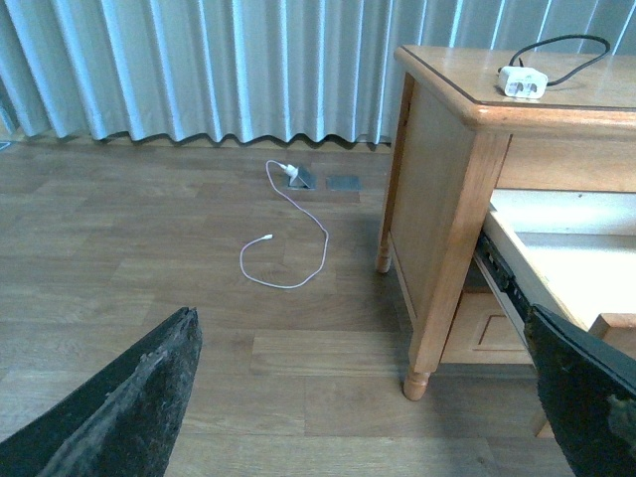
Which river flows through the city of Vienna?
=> The Danube
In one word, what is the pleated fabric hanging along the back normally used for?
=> Privacy
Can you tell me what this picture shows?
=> A gripper's two dark jaws frame a wood-look floor with a white cable plugged into a floor outlet, beside a wooden desk with an open drawer and in front of a pale blue curtain.
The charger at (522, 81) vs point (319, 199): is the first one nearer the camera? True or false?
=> True.
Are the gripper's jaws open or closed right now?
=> The gripper is open, with its two dark jaws wide apart.
